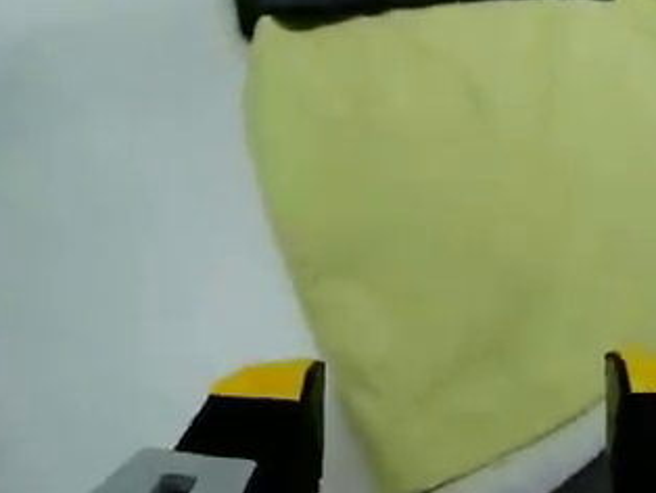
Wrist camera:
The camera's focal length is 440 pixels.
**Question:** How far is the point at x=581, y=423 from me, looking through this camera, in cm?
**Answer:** 14.1 cm

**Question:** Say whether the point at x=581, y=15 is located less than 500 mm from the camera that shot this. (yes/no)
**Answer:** yes

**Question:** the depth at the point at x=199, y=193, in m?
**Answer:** 0.192 m

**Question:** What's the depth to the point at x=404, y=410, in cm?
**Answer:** 15.0 cm

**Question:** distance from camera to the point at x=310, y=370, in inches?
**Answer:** 4.4 in

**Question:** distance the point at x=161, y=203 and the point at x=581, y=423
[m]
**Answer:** 0.193 m

